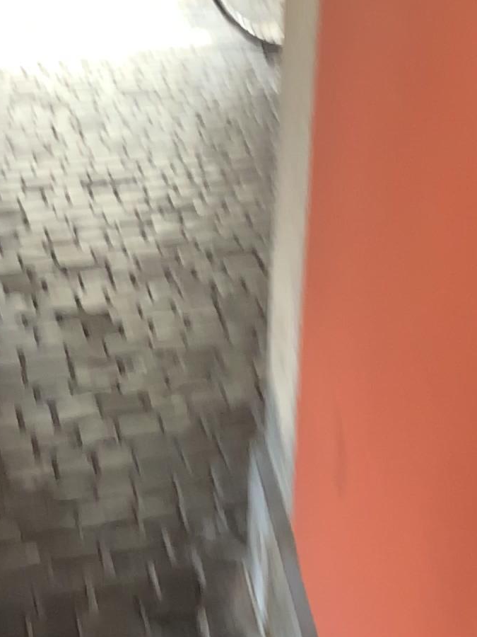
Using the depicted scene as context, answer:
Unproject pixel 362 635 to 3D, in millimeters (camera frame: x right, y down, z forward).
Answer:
(139, 359, 1333)

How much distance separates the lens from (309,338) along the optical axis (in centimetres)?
149

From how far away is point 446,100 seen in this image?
0.91m

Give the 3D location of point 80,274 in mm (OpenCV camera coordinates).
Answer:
(-446, -122, 3208)

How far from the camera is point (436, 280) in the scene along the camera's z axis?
38.5 inches

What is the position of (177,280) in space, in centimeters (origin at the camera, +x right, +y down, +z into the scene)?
(-17, -11, 319)

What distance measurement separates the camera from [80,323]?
2953 mm

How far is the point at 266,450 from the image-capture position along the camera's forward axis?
6.16 feet

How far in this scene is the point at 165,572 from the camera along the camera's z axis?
6.93 ft

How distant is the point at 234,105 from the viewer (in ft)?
15.2

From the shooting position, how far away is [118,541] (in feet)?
7.17

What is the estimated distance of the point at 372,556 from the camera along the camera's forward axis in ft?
4.11
